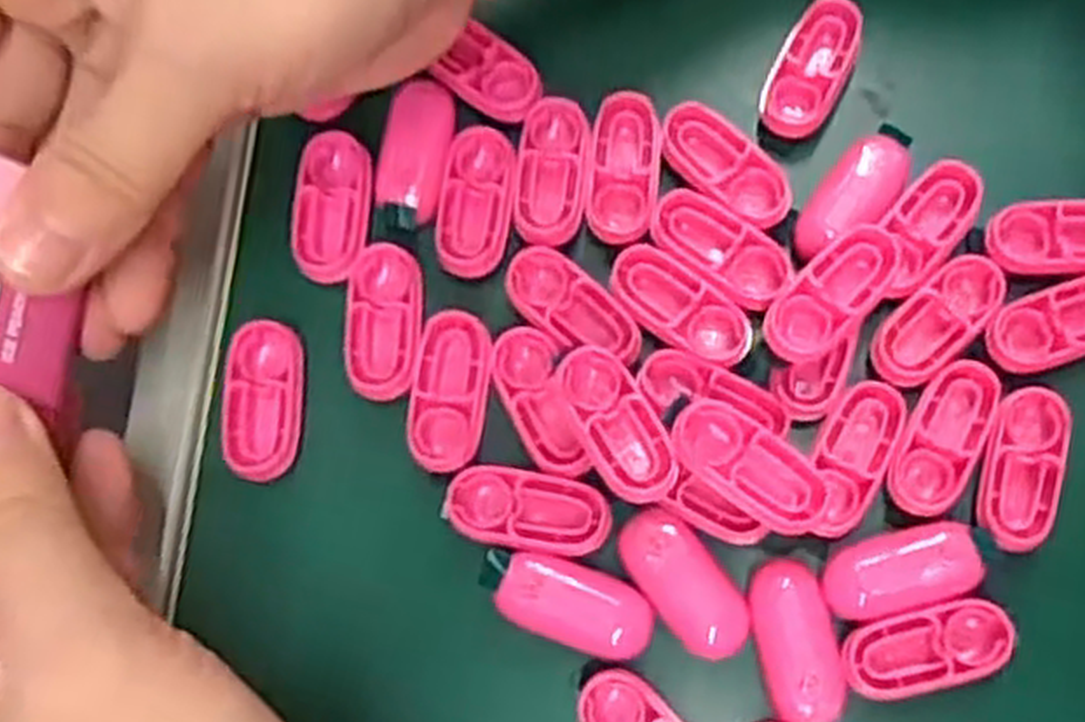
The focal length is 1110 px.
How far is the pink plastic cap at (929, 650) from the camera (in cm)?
22.5
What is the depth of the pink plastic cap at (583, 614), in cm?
22.8
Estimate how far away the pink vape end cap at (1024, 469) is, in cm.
23.4
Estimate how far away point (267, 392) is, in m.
0.237
